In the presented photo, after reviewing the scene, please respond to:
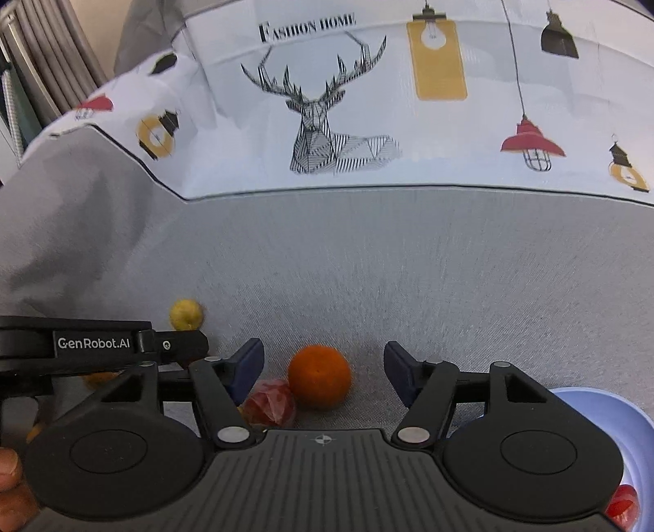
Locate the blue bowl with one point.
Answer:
(638, 442)

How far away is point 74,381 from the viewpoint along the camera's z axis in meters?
0.22

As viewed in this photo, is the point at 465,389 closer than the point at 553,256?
Yes

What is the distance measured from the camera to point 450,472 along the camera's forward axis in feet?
0.14

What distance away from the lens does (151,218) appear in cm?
31.8

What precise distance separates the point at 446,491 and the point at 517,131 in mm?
354

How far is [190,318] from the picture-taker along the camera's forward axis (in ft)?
0.72

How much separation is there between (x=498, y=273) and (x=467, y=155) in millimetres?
147

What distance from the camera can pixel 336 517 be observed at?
0.04 meters

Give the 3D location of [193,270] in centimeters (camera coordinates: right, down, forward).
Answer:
(-12.5, -0.4, 27.3)

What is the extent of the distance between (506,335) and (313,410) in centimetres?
13.3

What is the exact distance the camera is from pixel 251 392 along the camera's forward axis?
165 mm

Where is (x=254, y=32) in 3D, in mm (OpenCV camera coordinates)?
(-94, -326, 310)

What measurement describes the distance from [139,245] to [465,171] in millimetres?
360

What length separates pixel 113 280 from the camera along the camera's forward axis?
280 millimetres

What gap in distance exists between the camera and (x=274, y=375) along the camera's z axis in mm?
194

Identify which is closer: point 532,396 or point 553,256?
point 532,396

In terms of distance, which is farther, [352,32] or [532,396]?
[352,32]
